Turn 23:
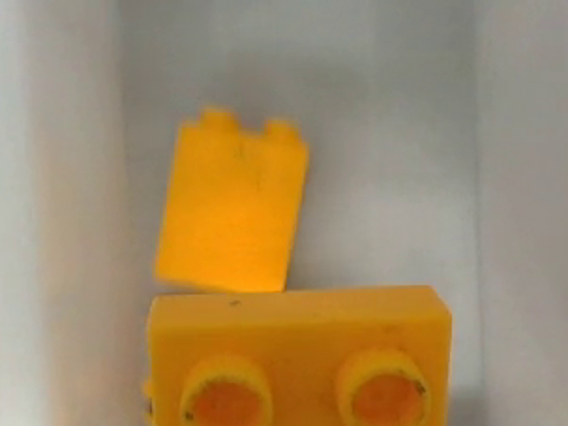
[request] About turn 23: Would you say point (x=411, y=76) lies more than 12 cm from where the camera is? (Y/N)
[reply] Y
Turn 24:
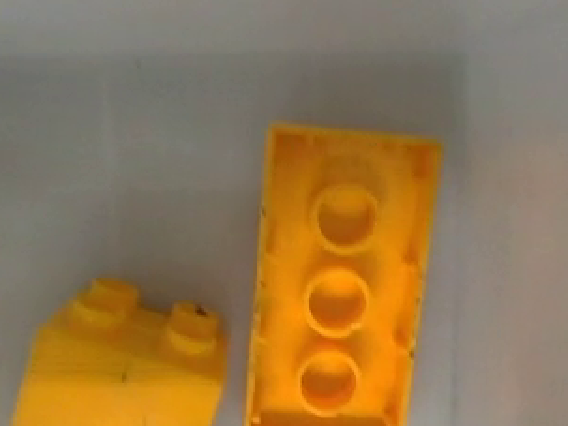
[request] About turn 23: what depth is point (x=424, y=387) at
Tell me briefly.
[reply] About 7.4 cm.
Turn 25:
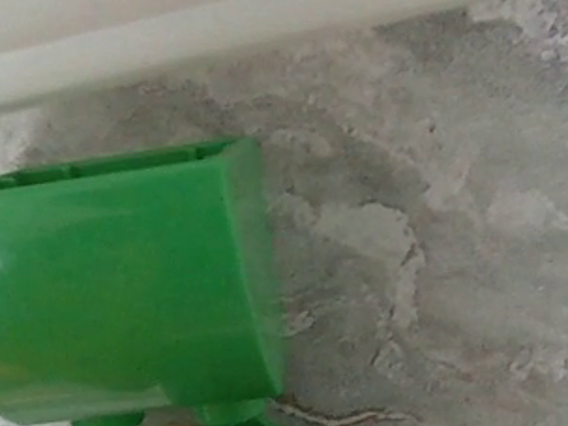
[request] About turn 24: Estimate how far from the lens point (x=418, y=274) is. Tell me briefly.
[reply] Roughly 13.6 cm.
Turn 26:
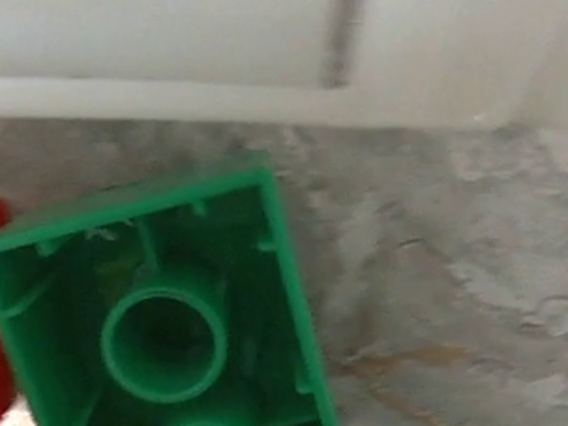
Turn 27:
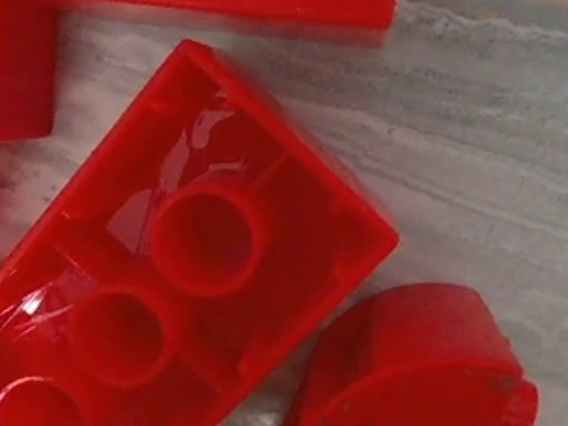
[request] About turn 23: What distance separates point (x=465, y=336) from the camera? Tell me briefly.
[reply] Maybe 20.6 cm.
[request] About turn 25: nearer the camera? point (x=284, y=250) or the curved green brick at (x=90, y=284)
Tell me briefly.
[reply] The curved green brick at (x=90, y=284).
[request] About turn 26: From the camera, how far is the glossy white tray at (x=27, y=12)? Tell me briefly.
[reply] 5.4 cm or so.
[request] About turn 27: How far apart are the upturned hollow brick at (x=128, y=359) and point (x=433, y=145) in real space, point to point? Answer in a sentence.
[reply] I'd say 4.9 cm.
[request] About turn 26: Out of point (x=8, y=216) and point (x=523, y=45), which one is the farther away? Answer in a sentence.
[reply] That's point (x=8, y=216).
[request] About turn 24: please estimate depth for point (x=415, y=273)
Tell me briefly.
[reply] Close to 13.7 cm.
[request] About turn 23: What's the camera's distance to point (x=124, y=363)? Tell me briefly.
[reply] 18.5 cm or so.
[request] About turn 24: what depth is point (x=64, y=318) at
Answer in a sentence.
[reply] It's 12.1 cm away.
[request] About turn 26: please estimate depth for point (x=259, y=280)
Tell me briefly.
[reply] 8.8 cm, roughly.
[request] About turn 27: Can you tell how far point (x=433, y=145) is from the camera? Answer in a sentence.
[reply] The camera is 10.1 cm from point (x=433, y=145).
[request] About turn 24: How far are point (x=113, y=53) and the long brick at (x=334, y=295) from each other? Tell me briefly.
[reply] Approximately 6.2 cm.
